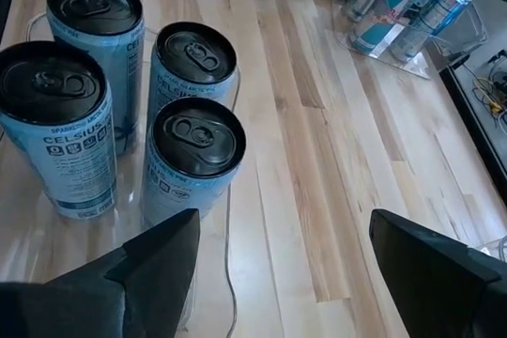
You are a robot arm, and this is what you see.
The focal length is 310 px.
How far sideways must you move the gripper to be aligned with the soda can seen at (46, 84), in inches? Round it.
Left: 5 inches.
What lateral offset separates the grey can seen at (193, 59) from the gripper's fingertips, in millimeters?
Left: 51 millimeters.
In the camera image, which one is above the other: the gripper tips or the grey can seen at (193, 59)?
The grey can seen at (193, 59).
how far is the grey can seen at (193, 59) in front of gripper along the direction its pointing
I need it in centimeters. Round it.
12 centimeters.
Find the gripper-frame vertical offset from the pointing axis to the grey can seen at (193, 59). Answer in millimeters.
Up: 54 millimeters.
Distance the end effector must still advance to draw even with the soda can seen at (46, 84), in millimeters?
67 millimeters.
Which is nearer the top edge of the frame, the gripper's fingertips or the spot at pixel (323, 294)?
The gripper's fingertips.
